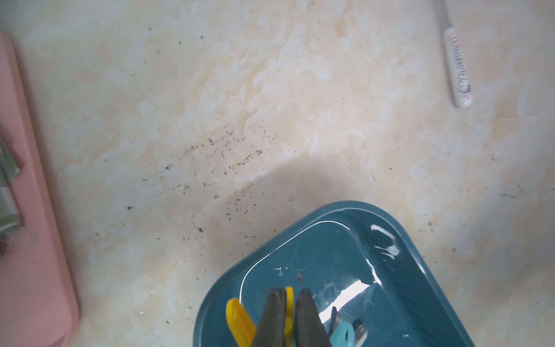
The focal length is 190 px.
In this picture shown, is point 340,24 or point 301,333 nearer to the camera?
point 301,333

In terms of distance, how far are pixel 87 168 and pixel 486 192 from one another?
1.314 feet

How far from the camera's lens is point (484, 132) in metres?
0.209

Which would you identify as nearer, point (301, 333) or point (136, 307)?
point (301, 333)

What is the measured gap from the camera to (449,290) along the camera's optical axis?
19.9cm

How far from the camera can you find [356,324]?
0.623ft

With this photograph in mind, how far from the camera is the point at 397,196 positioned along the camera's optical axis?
0.200m

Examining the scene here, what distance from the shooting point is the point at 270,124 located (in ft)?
0.643

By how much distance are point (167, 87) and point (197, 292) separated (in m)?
0.188

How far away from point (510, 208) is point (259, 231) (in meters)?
0.266

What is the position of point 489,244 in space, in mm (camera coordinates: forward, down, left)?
(203, 61, -216)

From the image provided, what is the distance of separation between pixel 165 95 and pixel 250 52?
9.5cm

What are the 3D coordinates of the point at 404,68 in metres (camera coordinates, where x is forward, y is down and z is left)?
(0.207, -0.114, -0.128)

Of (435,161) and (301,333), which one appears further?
(435,161)

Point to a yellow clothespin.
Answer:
[240, 323]

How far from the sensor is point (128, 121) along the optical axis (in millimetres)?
188

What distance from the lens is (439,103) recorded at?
8.16 inches

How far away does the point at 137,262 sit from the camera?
0.594 feet
